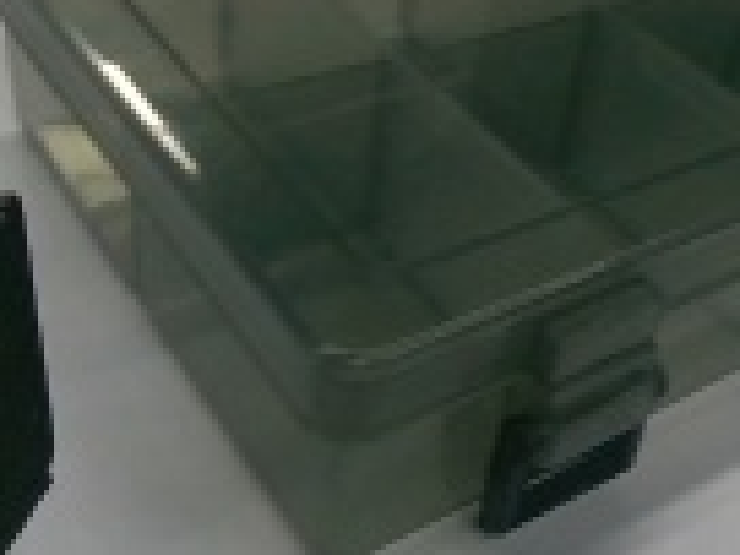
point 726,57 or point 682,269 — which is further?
point 726,57

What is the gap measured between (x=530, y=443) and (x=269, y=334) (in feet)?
0.129

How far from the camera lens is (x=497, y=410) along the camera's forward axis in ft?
0.541

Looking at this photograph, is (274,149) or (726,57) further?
(726,57)

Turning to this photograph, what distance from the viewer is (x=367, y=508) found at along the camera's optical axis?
16.9 centimetres

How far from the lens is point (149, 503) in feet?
0.606

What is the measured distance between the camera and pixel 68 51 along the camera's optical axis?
19.9cm

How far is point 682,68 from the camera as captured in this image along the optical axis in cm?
21.3

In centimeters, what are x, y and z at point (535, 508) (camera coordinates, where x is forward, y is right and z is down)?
(17.8, 2.5, 3.5)

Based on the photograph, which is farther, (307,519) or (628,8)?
(628,8)

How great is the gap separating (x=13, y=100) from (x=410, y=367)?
13.2cm

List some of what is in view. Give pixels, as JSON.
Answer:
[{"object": "box", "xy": [541, 149]}]

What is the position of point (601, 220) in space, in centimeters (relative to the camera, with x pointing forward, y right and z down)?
(17.1, 3.4, -0.8)

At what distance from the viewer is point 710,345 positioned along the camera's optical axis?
0.647ft

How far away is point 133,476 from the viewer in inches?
7.39

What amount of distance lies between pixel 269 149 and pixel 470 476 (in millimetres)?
57

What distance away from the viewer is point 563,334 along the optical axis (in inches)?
6.34

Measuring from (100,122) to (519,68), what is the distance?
0.260 feet
